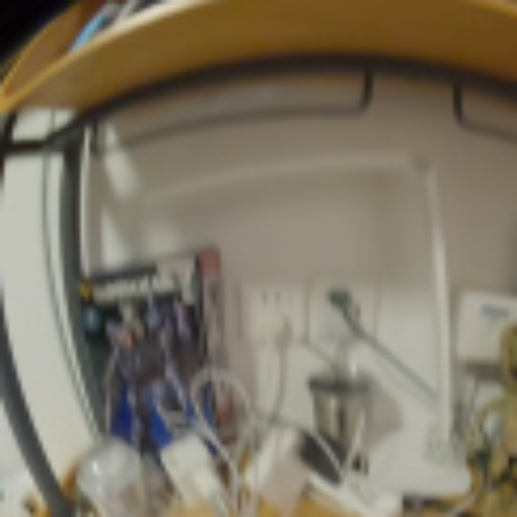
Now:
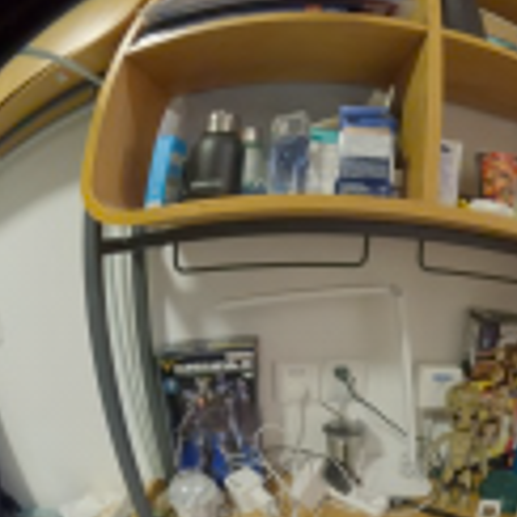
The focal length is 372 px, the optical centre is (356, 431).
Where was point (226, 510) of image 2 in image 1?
[164, 500]
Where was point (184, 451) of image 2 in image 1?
[113, 412]
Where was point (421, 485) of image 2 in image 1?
[456, 477]
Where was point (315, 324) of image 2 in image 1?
[299, 224]
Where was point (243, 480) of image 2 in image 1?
[182, 457]
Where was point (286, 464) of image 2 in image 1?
[252, 435]
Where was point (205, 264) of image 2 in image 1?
[150, 158]
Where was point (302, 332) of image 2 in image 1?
[280, 237]
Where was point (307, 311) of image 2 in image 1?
[286, 205]
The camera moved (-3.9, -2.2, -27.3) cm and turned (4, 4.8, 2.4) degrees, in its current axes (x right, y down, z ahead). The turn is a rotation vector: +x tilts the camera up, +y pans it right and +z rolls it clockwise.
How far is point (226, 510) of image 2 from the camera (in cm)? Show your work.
Match in image 1: (164, 500)
Lens distortion: too large to triangulate
Estimated depth ≈ 69.6 cm
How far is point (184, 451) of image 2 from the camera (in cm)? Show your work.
Match in image 1: (113, 412)
Lens distortion: too large to triangulate
Estimated depth ≈ 69.8 cm
